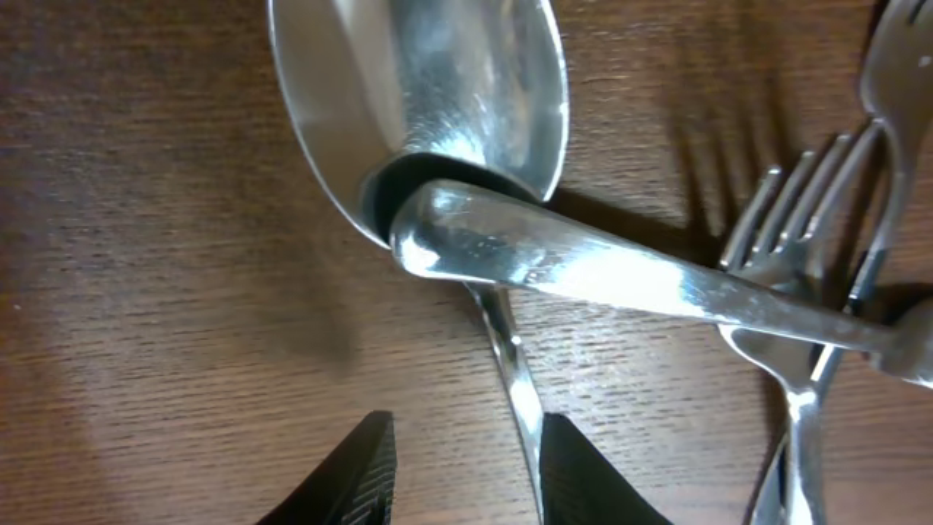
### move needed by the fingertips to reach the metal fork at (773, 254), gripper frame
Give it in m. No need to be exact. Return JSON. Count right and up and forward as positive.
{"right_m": 0.07, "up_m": 0.03, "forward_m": 0.02}

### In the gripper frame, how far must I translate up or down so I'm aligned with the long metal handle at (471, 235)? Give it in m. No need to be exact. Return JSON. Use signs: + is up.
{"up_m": 0.04}

